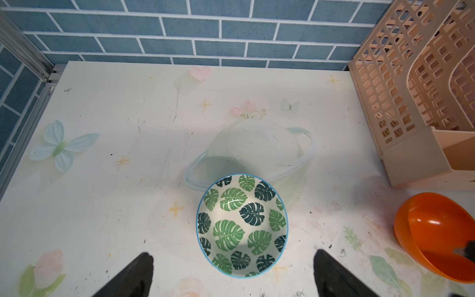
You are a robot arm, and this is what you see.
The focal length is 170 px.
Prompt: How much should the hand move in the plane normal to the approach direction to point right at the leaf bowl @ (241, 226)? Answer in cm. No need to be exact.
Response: right 1 centimeter, down 12 centimeters

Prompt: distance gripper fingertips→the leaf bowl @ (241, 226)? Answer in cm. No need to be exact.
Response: 18 centimeters

